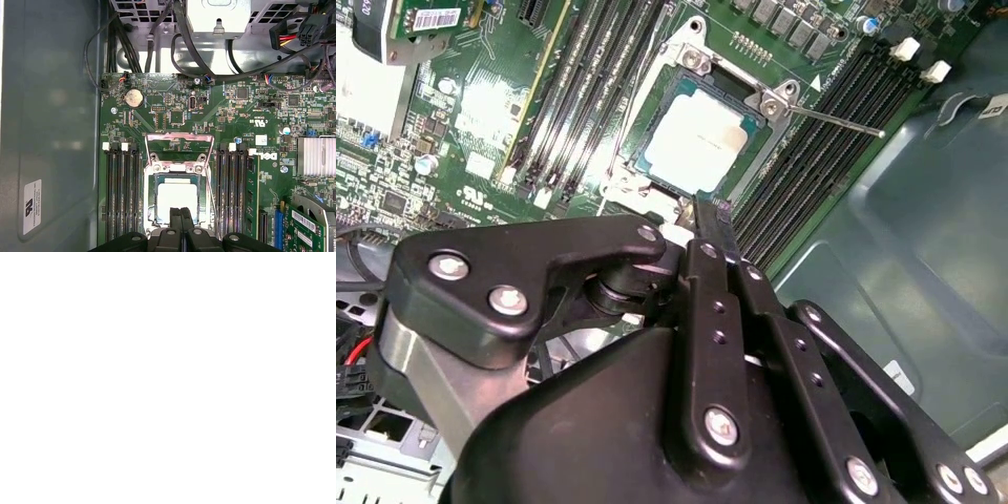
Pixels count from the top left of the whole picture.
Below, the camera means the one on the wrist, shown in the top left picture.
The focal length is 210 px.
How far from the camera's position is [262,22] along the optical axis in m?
0.24

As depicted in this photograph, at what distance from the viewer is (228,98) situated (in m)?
0.24

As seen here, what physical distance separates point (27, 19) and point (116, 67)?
13.9 cm

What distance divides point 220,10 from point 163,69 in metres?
0.11

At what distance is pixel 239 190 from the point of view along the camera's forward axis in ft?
0.76

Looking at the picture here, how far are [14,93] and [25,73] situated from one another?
1.5 centimetres

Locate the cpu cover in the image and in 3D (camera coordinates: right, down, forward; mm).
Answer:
(164, 137), at (-5, 10, 232)

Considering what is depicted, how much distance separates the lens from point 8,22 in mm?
105

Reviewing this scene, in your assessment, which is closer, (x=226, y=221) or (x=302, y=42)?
(x=302, y=42)

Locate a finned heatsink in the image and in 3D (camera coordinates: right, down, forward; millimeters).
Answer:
[317, 155], at (162, 30, 223)

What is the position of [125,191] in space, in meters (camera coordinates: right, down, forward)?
(-0.049, 0.072, 0.235)

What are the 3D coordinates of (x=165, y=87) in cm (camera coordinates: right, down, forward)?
(-0.3, -4.8, 23.9)

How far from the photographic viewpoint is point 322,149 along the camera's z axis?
0.22 meters

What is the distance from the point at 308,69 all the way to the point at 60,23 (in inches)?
9.85

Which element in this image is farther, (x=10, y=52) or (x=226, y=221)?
(x=226, y=221)

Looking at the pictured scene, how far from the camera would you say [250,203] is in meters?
0.22

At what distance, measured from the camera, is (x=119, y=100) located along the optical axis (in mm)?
240

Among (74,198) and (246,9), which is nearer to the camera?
(246,9)

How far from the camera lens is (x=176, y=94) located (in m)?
0.24
